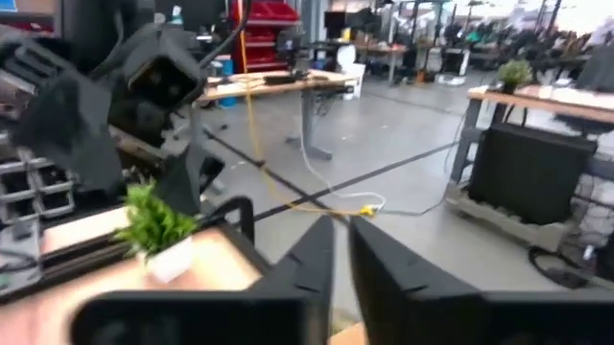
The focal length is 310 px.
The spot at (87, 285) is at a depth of 48.9 centimetres.
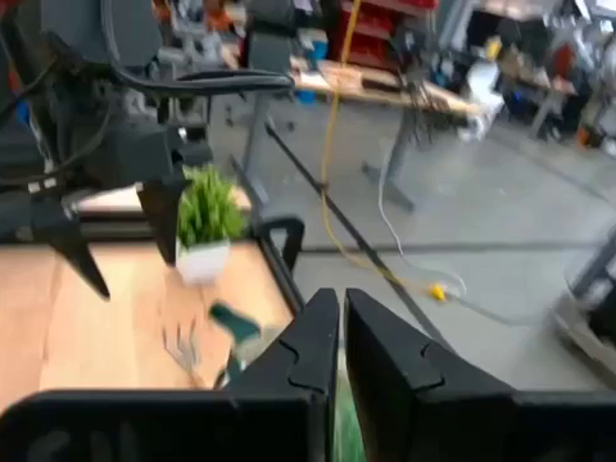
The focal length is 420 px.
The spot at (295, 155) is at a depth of 348.1 centimetres.
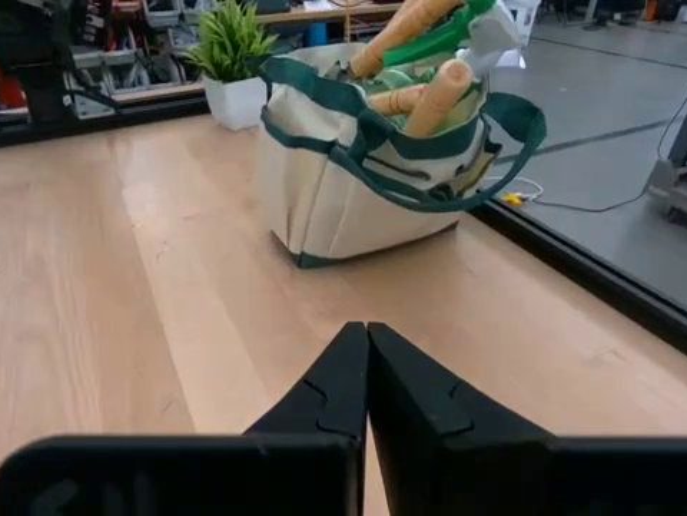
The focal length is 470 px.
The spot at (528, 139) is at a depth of 29.1 centimetres.
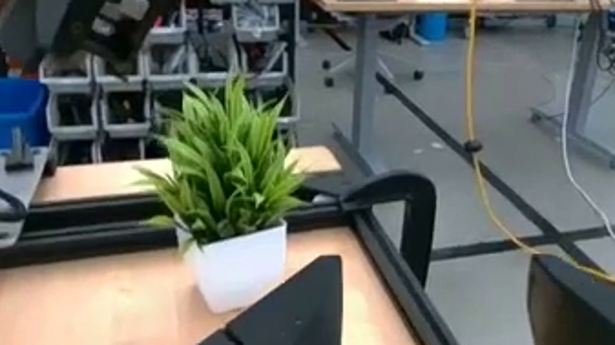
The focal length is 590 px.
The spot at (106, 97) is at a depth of 209.3 centimetres.
